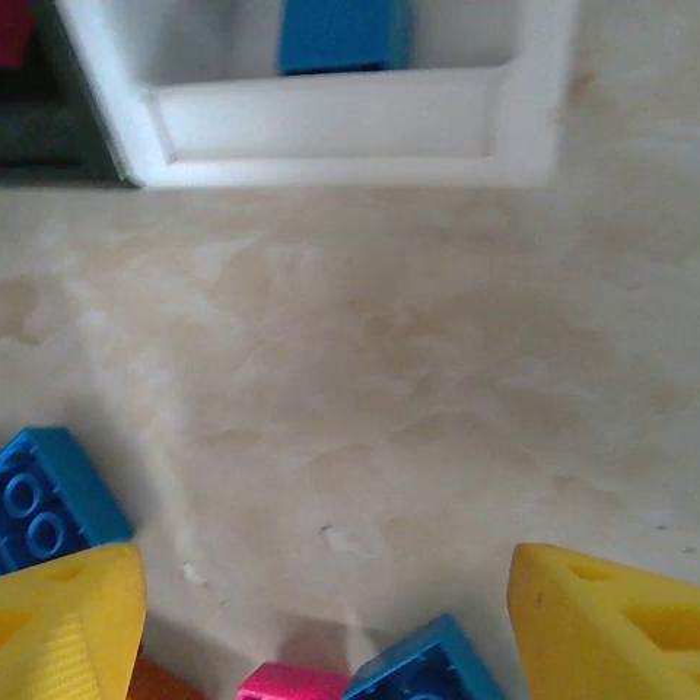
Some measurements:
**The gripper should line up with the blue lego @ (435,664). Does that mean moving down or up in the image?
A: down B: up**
A

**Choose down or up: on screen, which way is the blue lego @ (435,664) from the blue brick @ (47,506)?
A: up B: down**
B

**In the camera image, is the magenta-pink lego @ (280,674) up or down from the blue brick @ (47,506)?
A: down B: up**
A

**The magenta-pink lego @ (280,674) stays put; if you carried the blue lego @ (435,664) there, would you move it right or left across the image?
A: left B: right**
A

